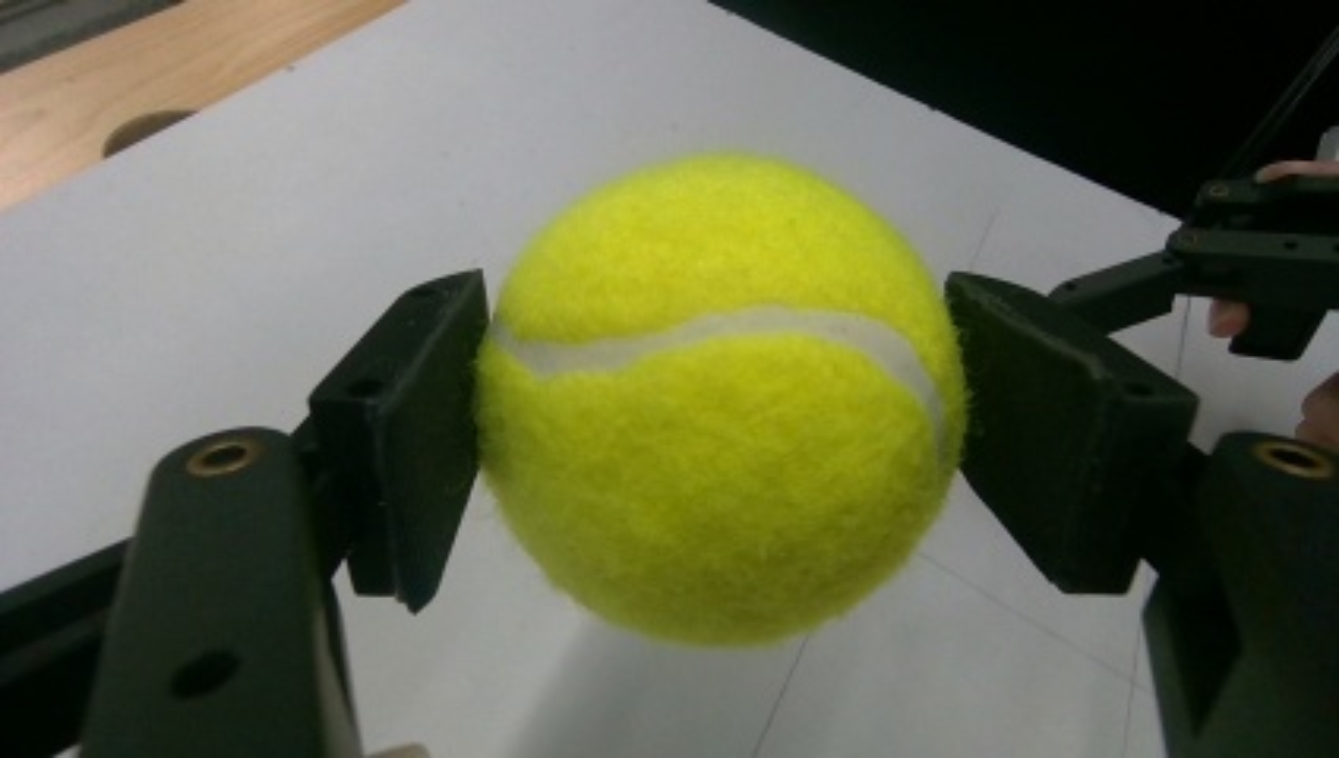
Prompt: narrower than 100 mm, the yellow-green tennis ball at (721,402)? Yes or no?
Response: Yes

Prompt: what is distance of the yellow-green tennis ball at (721,402) to the camera
Response: The depth of the yellow-green tennis ball at (721,402) is 79 mm.

